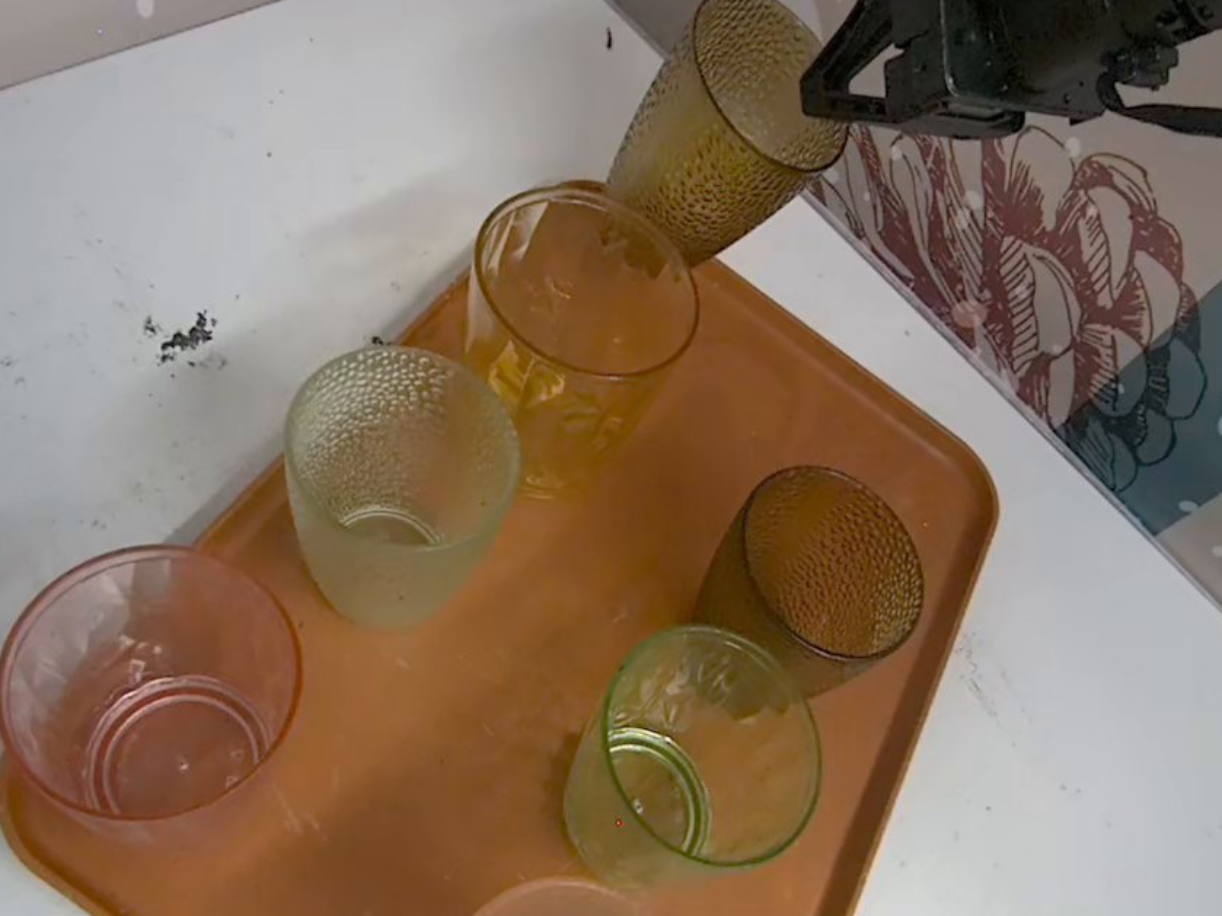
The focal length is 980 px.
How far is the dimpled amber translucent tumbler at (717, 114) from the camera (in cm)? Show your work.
Physical size ~ 6.8 cm
Endpoints: (663, 66), (801, 189)
Apparent size = sqrt((801 - 663)**2 + (189 - 66)**2) = 185 px
Depth = focal length * physical size / apparent size = 980 * 6.8 / 185 = 36.0 cm
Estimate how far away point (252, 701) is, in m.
0.33
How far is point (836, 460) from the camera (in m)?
0.48
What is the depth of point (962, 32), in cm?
31.7
